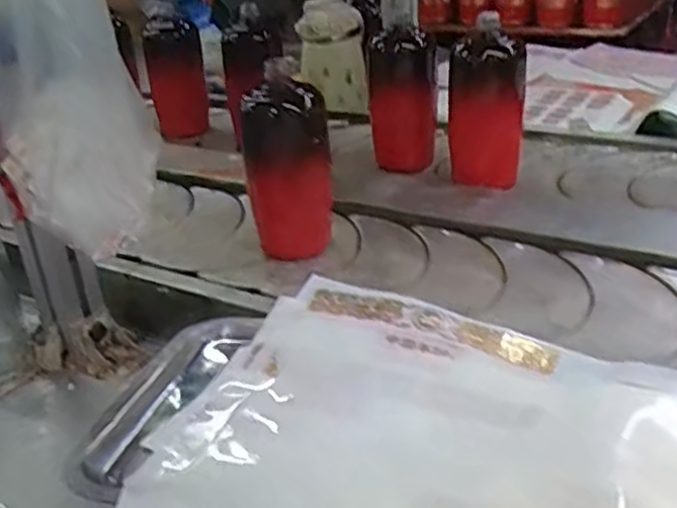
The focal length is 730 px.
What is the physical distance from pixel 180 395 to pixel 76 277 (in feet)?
0.525

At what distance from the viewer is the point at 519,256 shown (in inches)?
26.96

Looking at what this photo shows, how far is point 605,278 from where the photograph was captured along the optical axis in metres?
0.647

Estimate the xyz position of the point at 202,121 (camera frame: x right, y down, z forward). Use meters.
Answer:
(-0.204, -0.198, 1.088)

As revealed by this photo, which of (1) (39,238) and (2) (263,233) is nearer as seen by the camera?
(1) (39,238)

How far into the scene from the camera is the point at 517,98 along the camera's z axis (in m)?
0.798

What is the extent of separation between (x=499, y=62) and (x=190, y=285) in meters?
0.400

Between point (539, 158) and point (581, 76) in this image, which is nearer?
point (539, 158)

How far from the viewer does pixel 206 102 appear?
1.078m

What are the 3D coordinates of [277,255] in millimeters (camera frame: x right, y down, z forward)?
(-60, 1, 716)

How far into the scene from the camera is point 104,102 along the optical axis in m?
0.488

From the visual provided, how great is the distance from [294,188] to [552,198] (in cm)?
29.3

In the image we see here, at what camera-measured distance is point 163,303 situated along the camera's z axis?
0.713 metres

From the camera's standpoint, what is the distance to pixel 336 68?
112.2 cm

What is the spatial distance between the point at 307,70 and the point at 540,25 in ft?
1.887

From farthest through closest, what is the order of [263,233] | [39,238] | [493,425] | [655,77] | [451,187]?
1. [655,77]
2. [451,187]
3. [263,233]
4. [39,238]
5. [493,425]

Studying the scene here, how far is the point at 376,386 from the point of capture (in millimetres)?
483

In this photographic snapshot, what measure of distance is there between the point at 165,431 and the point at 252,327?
0.117 m

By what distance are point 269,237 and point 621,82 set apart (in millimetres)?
769

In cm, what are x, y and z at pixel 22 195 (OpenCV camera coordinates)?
(-21.1, -3.9, 48.1)

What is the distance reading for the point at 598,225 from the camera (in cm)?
72.9

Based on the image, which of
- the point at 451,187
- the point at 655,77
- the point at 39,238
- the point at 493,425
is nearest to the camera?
the point at 493,425

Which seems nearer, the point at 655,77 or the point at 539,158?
the point at 539,158
